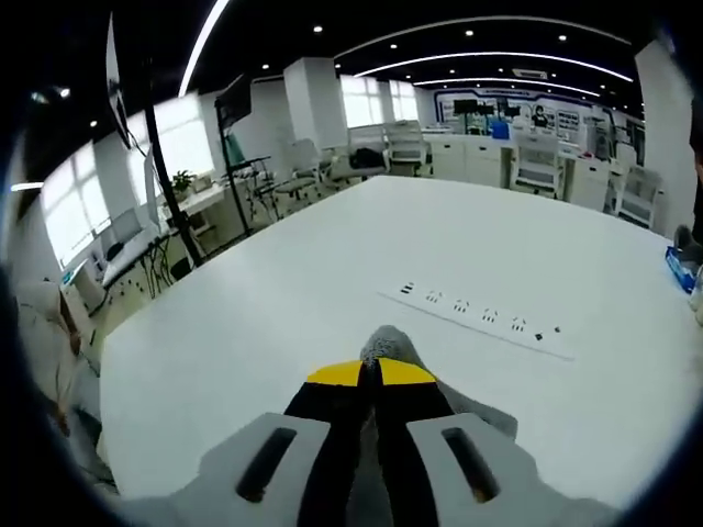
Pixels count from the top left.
- Camera distance of the point at (180, 150)?
- Roughly 297.6 centimetres.
- Find the depth of the power strip.
- Roughly 26.0 centimetres.
- Is the point at (187, 283) or the point at (238, 250) the nearer one?
- The point at (187, 283).
